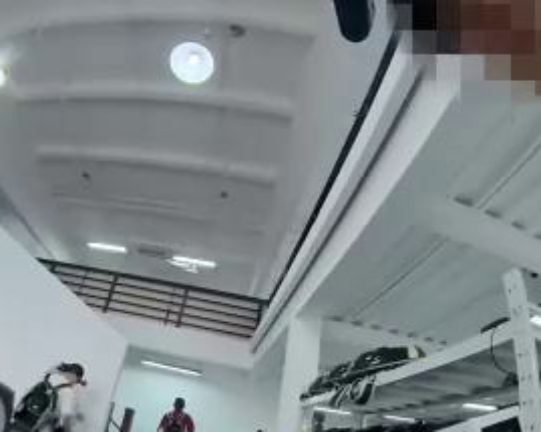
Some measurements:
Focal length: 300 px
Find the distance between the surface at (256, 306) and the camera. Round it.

Approximately 18 ft.

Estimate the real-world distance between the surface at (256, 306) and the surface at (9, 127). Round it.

Approximately 21 ft.

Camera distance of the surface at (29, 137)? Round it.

Approximately 19 ft.

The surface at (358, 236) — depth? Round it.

Approximately 6 ft.

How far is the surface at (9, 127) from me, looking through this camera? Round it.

Approximately 17 ft.

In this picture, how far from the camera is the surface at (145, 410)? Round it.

Approximately 14 ft.

